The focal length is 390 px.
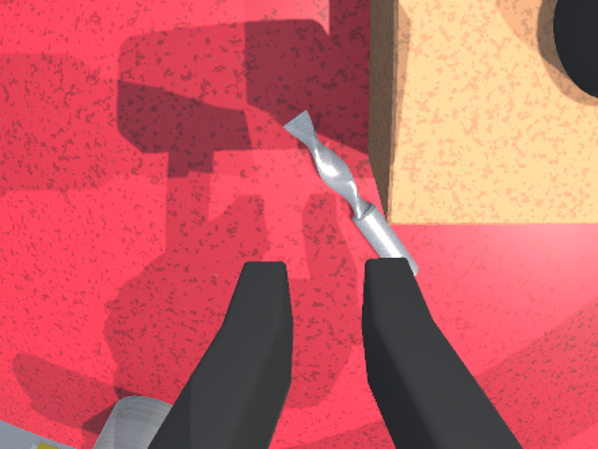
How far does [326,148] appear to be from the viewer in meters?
0.141

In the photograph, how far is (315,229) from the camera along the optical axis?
15.9 cm

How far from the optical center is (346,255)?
0.534 ft

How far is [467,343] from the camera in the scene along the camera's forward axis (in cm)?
17.8

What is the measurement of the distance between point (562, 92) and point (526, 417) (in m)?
0.223

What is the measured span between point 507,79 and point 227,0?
104 mm

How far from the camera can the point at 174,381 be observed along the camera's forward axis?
208 millimetres

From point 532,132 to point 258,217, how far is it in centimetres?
11.1

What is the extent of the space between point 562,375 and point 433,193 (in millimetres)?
191

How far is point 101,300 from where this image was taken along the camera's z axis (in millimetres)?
189

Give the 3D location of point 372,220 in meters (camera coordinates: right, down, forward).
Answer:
(0.027, -0.001, 0.144)

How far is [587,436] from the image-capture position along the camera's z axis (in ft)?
0.698

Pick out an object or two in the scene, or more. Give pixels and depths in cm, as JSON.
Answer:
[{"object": "box", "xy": [505, 83], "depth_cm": 7.0}]

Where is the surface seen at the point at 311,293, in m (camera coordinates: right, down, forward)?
(0.005, 0.031, 0.172)

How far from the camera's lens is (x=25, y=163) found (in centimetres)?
16.0
